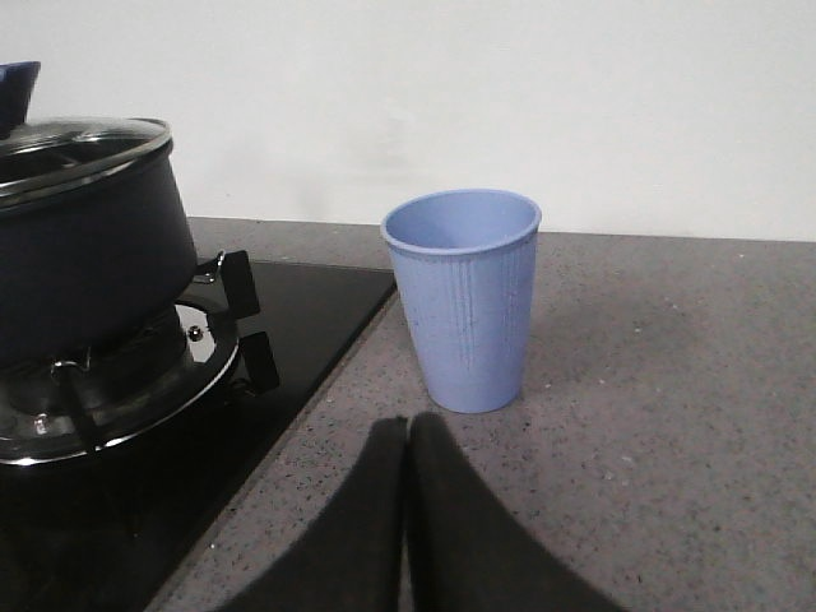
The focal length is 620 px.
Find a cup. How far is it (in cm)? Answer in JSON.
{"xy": [466, 300], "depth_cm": 29.5}
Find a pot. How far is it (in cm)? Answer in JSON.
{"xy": [83, 249], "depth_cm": 31.2}
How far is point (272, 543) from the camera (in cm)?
28.6
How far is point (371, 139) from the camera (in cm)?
58.1
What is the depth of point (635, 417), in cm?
33.0
